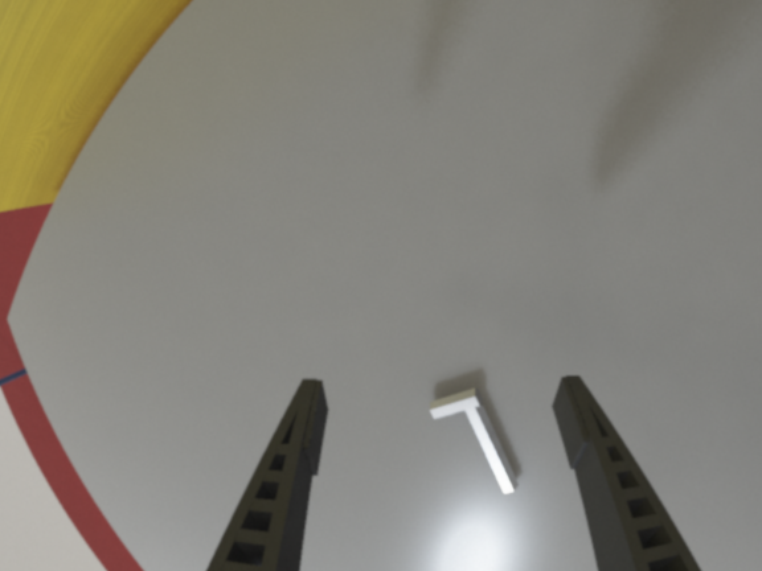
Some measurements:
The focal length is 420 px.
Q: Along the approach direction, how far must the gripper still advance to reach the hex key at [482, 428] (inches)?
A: Still 1.4 inches.
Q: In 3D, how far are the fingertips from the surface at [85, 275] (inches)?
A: About 13.8 inches.
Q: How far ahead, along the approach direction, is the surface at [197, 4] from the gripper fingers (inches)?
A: 7.2 inches more.
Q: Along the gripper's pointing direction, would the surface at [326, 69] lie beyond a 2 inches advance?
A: Yes
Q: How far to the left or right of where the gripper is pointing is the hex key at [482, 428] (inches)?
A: 1.0 inches right to line up with the hex key at [482, 428].
